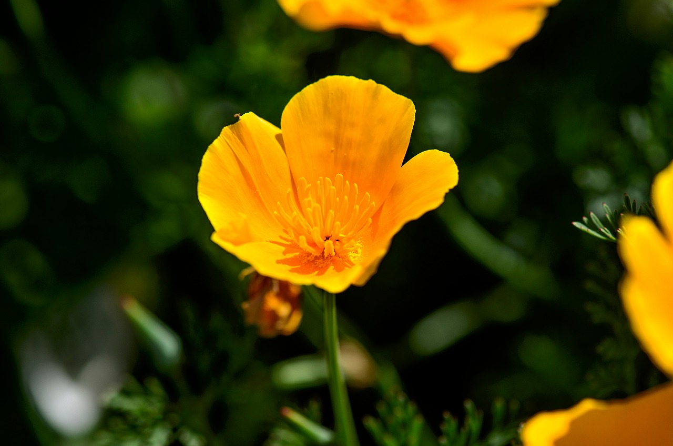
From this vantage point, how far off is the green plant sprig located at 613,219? 19.3 centimetres.
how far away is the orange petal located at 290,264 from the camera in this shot 20.0 centimetres.
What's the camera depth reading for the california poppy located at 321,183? 20.7 centimetres.
